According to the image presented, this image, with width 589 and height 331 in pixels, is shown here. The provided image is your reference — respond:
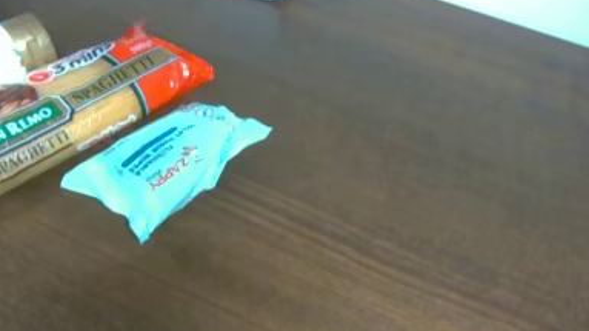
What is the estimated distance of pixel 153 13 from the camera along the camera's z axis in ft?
1.683

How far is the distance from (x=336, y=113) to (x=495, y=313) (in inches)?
8.25

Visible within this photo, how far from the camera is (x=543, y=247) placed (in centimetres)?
37.8

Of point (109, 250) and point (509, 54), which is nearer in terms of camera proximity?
point (109, 250)

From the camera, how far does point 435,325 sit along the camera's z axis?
31.5 cm

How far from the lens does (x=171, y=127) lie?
350 mm

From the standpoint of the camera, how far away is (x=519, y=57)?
0.569 metres

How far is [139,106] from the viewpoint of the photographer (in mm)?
375

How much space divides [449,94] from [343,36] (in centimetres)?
12.7

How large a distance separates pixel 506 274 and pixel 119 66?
0.320 meters

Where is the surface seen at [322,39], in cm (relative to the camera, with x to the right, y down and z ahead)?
(2.8, -12.9, 53.0)

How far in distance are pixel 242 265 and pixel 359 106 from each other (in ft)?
0.669

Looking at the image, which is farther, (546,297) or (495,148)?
(495,148)

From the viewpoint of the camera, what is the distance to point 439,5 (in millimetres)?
628

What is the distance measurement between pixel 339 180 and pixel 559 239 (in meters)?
0.172

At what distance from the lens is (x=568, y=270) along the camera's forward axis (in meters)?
0.367

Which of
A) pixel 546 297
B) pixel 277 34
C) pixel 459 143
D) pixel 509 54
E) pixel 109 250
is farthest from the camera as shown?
pixel 509 54

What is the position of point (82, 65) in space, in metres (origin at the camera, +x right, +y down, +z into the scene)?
(-0.160, -0.075, 0.371)

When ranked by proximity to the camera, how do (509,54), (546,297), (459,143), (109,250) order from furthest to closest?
(509,54) → (459,143) → (546,297) → (109,250)

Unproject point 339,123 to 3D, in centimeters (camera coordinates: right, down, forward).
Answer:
(3.8, -3.5, 43.9)

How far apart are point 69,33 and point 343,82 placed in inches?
10.32

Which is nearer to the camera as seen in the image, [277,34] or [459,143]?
[459,143]

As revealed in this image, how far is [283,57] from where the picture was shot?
1.625 ft
